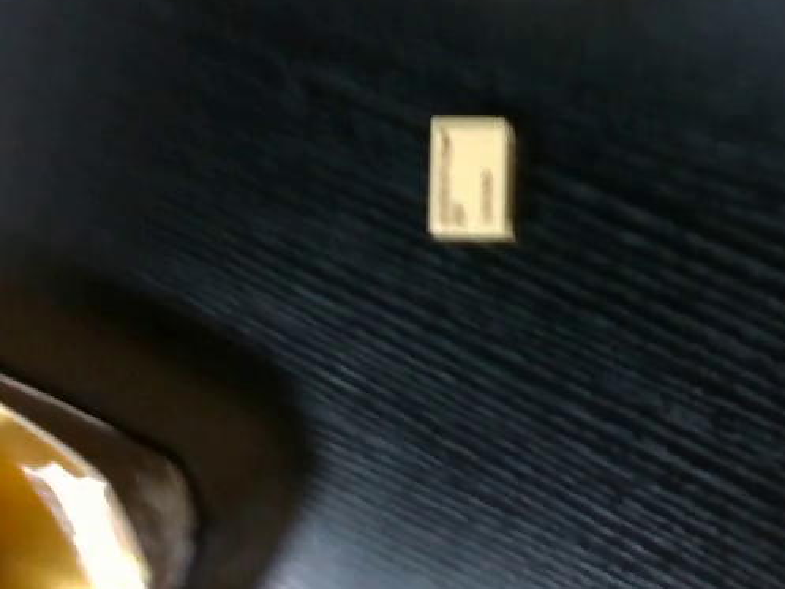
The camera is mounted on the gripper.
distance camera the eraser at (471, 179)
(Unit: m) 0.280 m
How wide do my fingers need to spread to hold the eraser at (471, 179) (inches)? 1.0 in
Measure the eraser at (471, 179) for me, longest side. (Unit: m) 0.037 m
